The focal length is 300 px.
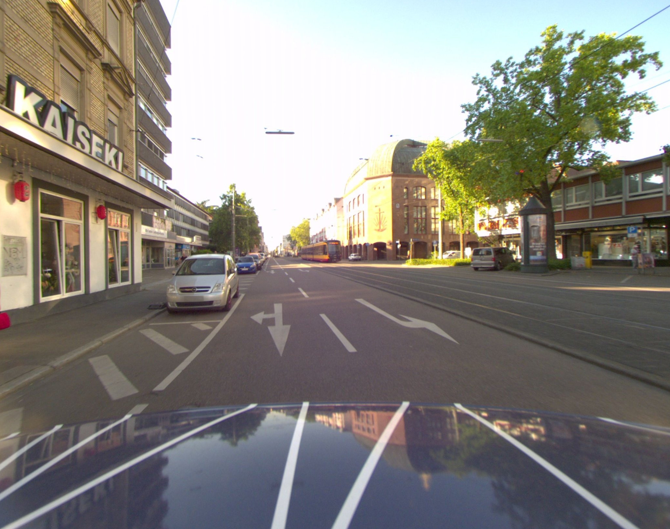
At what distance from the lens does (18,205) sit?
5687 millimetres

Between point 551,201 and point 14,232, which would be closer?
point 14,232

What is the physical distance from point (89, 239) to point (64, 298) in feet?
6.65

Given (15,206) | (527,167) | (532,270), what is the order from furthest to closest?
(527,167), (532,270), (15,206)

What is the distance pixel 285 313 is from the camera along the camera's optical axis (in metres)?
8.28

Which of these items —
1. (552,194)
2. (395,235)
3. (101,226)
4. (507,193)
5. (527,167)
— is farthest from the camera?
(395,235)

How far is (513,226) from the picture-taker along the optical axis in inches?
1359

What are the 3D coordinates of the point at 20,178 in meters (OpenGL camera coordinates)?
(-7.11, 1.94, -5.93)

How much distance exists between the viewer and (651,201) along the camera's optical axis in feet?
77.2

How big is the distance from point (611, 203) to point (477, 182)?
37.0 feet

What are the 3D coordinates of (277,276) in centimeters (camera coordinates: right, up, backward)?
(-427, -87, -2125)

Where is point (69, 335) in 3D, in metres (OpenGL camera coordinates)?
(-5.63, -1.49, -5.77)

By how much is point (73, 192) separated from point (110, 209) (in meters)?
1.90

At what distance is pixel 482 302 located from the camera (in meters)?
9.32

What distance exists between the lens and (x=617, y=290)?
13.3m

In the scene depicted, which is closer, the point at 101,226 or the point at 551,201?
the point at 101,226

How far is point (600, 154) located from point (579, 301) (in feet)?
66.0

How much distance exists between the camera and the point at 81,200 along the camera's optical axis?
8030mm

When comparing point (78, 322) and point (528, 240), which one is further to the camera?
point (528, 240)

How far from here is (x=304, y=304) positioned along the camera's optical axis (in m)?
9.48

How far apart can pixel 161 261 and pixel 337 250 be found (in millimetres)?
25572

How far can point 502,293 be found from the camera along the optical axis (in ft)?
37.9

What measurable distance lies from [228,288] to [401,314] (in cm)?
481
